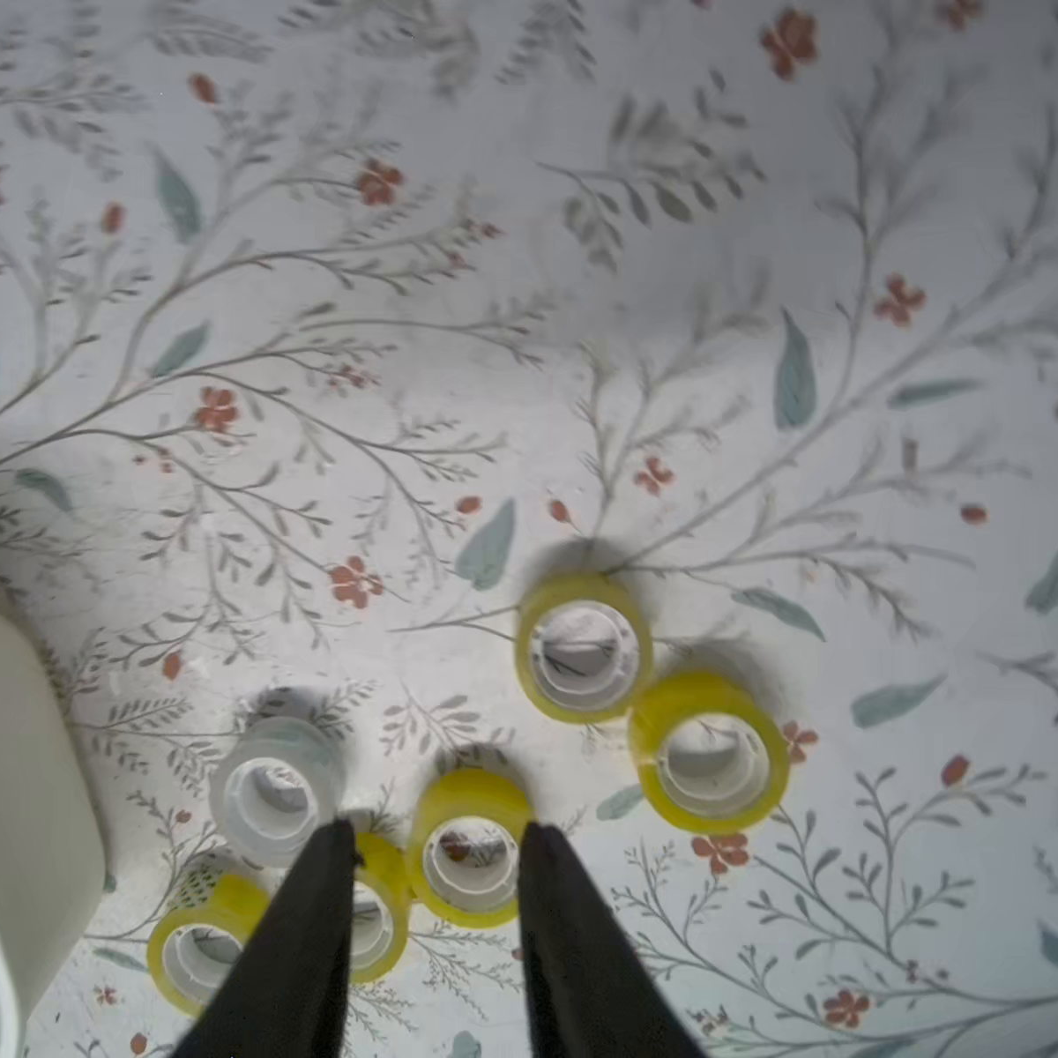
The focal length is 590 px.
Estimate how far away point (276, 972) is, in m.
0.064
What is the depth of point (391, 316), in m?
0.201
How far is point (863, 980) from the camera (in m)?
0.225
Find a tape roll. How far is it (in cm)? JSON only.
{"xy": [706, 743], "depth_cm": 21.6}
